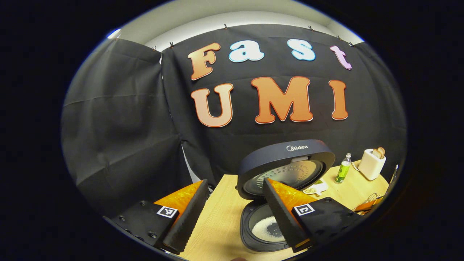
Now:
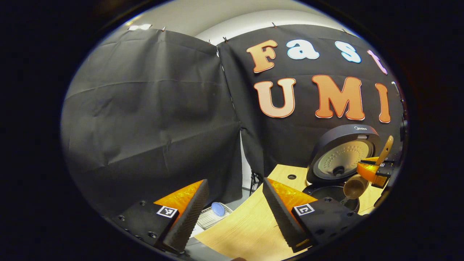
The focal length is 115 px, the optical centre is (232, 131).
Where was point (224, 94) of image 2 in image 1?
[161, 105]
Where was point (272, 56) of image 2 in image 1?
[212, 61]
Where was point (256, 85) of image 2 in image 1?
[192, 94]
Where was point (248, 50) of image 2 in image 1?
[189, 55]
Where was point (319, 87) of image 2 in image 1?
[259, 90]
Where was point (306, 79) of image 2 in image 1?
[245, 84]
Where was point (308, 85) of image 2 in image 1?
[247, 89]
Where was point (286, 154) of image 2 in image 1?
[231, 163]
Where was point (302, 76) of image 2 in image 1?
[241, 80]
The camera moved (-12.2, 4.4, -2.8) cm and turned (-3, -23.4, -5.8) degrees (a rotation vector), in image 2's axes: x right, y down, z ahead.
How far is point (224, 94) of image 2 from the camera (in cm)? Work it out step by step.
Match in image 1: (161, 105)
Lens distortion: too large to triangulate
Depth by eye ~ 96.0 cm
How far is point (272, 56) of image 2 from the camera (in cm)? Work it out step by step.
Match in image 1: (212, 61)
Lens distortion: too large to triangulate
Depth by eye ~ 67.4 cm
